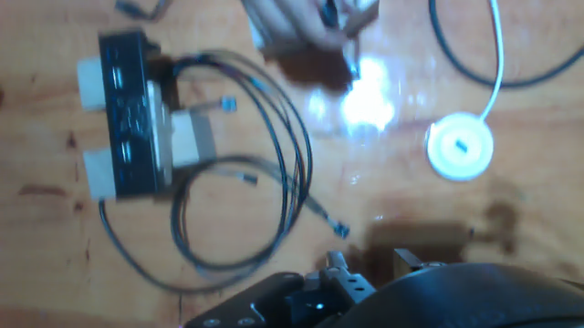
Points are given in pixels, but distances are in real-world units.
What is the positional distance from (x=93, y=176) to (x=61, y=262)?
0.144 metres

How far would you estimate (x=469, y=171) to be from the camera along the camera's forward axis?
39.6 centimetres

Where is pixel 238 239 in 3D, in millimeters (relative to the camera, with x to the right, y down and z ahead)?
(-65, 81, 455)

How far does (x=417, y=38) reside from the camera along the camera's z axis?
1.368 feet

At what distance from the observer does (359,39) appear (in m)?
0.427

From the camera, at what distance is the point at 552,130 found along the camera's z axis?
40.1 cm

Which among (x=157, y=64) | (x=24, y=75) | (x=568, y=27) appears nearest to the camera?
(x=568, y=27)

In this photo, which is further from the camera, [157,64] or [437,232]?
[157,64]

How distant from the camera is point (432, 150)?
402mm

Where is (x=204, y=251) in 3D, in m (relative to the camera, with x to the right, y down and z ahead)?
(-0.104, 0.095, 0.462)

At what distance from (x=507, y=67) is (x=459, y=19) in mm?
67

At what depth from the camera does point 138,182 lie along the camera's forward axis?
0.384 meters

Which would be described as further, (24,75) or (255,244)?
(24,75)

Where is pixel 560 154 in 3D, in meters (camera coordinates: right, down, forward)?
(0.254, -0.011, 0.401)

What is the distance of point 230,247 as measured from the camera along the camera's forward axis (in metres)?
0.457

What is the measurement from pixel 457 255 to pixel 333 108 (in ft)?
0.643

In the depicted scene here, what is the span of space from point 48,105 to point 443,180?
1.486 ft

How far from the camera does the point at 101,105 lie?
1.377 ft

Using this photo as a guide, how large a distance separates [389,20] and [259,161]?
0.651 feet

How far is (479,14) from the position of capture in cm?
40.7

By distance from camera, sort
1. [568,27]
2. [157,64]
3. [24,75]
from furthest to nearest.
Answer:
[24,75] → [157,64] → [568,27]

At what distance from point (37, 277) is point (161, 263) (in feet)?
0.527
